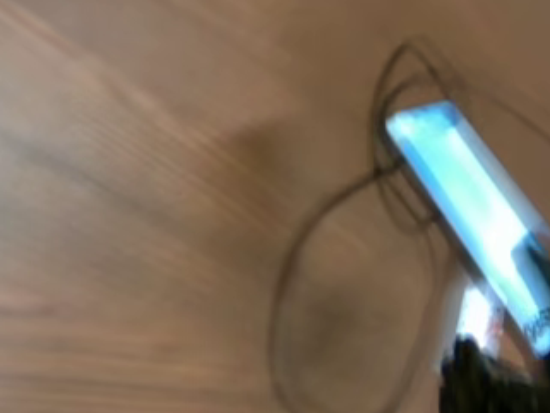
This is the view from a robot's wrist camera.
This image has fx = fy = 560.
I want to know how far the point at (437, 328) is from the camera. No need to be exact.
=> roughly 0.67 m
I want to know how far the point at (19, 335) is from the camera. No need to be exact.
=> roughly 0.33 m
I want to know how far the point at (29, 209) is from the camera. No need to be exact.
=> roughly 0.33 m
